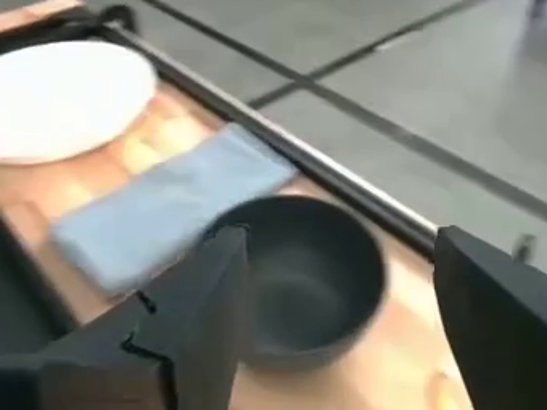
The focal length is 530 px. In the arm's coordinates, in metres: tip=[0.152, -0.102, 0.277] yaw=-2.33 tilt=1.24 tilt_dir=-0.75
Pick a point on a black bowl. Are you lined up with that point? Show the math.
Black bowl: at (314, 250)
Where the gripper would land if lowered straight down: below the picture
Offset right in the picture ≈ -0.007 m
Offset up in the picture ≈ 0.225 m
Picture right, in the arm's axes = (cos(yaw), sin(yaw)) = (cos(-2.33), sin(-2.33)) = (-0.688, -0.725)
Picture up, in the arm's axes = (-sin(yaw), cos(yaw)) = (0.725, -0.688)
Move = offset right · picture right + offset up · picture up = -0.007 · (-0.688, -0.725) + 0.225 · (0.725, -0.688) = (0.168, -0.150) m
Target = tip + move = (0.152, -0.102) + (0.168, -0.150) = (0.320, -0.252) m
Length of the move = √(0.168² + (-0.150)²) = 0.225 m
Lined up (within 0.02 m)? 0.225 ≥ 0.02, so no
